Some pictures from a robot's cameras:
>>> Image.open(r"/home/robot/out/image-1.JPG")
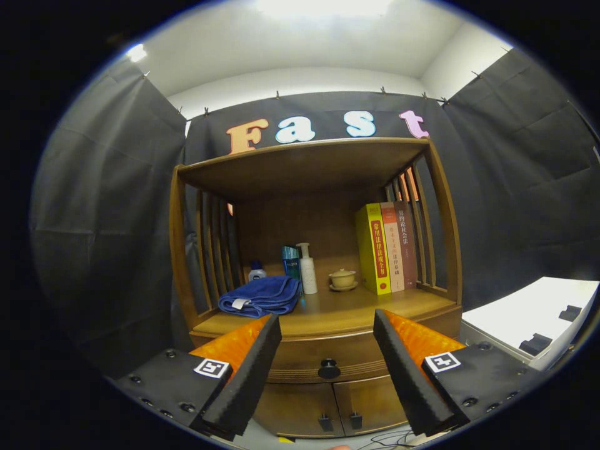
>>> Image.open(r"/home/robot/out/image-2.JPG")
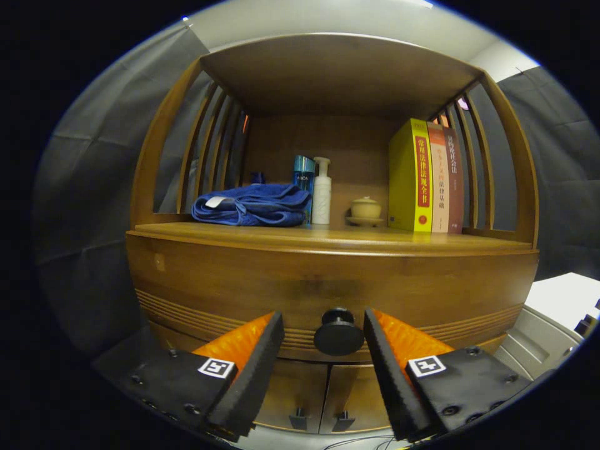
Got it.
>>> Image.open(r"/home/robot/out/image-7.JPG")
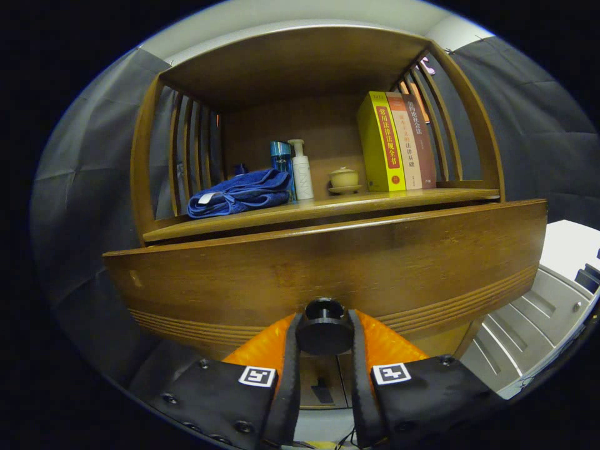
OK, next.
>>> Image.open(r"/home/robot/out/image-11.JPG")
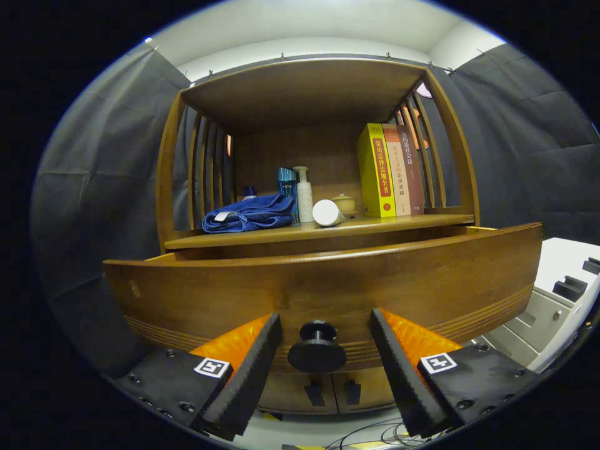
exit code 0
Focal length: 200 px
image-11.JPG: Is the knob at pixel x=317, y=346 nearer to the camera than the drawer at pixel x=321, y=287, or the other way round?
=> the knob
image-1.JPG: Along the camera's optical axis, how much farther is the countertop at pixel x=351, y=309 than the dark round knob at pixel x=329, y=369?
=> about 14.4 centimeters
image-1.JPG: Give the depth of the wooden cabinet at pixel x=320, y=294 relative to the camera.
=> about 61.9 centimeters
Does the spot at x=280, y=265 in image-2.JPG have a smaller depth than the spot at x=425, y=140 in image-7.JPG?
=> yes
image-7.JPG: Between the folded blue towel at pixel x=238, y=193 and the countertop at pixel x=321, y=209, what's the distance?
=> about 17.5 centimeters
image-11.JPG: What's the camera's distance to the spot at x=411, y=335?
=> about 9.1 centimeters
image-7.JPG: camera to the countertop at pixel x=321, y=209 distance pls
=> about 23.0 centimeters
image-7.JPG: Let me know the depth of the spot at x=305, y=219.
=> about 23.2 centimeters
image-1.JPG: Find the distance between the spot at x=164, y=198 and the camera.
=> about 93.3 centimeters
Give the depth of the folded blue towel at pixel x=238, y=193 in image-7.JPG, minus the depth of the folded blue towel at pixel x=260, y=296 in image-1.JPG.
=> -12.6 centimeters
